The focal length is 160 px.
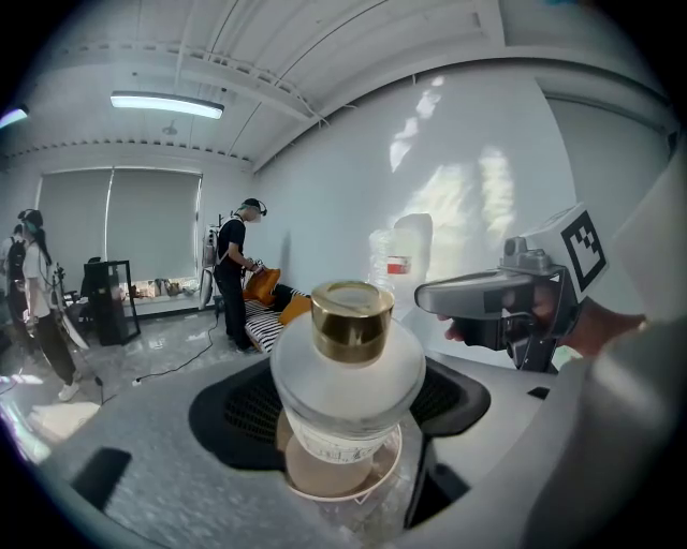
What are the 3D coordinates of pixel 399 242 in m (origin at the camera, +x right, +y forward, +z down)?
(0.319, 0.883, -0.174)

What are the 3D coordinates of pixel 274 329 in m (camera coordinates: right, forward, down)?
(-0.695, 1.505, 0.567)

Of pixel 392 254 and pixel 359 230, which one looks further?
pixel 359 230

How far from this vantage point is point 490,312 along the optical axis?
0.326ft

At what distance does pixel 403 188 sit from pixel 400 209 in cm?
16.5

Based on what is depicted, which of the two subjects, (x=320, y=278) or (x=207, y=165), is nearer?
(x=320, y=278)

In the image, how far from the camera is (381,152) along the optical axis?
1.142 m

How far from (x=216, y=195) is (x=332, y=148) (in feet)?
7.884

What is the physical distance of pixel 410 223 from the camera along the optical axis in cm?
106.8

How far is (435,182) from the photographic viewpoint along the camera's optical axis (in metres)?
0.919

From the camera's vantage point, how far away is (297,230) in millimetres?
1960

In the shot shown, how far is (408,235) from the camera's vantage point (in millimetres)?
893

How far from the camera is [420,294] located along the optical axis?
143 mm

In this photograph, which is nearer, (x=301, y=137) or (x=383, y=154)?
(x=383, y=154)

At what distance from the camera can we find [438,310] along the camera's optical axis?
13.1 cm

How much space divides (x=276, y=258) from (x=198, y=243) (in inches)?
62.69

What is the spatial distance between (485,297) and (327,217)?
163.7 centimetres

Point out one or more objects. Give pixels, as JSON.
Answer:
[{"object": "small frosted jar", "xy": [347, 365]}]
